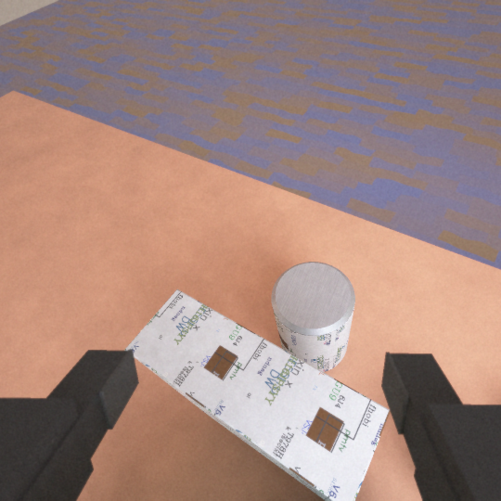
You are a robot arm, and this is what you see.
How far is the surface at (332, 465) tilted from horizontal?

0 deg

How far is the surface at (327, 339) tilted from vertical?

0 deg

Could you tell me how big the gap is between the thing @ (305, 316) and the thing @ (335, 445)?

4.0 centimeters

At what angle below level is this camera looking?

52 deg

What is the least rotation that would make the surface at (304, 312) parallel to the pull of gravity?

90 deg

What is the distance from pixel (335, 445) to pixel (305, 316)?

13.1 centimeters

